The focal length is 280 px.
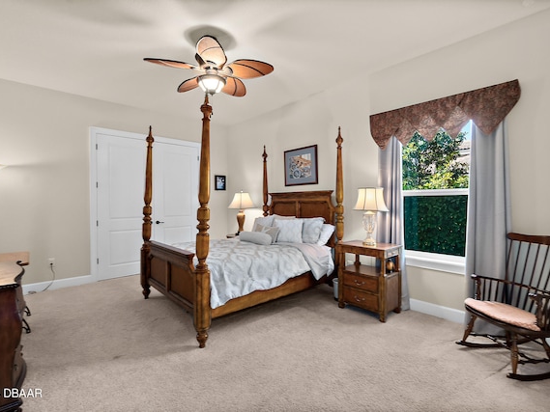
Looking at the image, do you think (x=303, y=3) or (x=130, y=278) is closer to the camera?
(x=303, y=3)

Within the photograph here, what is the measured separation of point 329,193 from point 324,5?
7.52ft

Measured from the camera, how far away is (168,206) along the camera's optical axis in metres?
5.25

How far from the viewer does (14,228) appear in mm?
3811

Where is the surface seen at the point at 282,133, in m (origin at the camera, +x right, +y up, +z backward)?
(0.13, 1.25, -4.88)

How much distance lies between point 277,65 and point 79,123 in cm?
321

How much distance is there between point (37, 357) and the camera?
7.42 ft

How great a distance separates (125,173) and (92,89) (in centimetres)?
134

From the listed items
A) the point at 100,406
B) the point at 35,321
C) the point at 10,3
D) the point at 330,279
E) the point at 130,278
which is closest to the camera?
the point at 100,406

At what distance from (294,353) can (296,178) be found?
286 centimetres

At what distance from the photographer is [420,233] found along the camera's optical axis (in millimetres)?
3375

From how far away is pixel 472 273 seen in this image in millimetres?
2739

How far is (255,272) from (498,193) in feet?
7.84

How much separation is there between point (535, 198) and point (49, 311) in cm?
509

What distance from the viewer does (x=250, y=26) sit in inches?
101

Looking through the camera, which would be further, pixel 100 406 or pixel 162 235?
pixel 162 235

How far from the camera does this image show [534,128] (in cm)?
249

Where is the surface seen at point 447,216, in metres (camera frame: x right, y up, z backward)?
(1.92, -0.12, -3.16)

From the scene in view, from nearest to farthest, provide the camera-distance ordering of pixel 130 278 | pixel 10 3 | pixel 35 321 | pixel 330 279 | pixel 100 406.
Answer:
pixel 100 406
pixel 10 3
pixel 35 321
pixel 330 279
pixel 130 278

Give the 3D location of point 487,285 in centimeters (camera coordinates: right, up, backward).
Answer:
(199, -74, -265)

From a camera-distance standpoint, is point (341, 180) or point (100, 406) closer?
point (100, 406)

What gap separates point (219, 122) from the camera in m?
5.77

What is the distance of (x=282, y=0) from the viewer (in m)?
2.25
